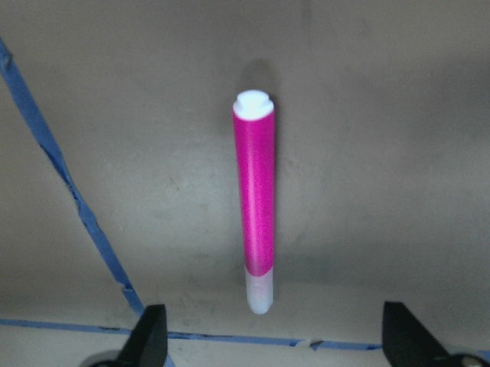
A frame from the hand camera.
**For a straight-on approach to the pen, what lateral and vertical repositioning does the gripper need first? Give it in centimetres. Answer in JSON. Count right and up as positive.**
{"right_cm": -0.7, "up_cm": 4.4}

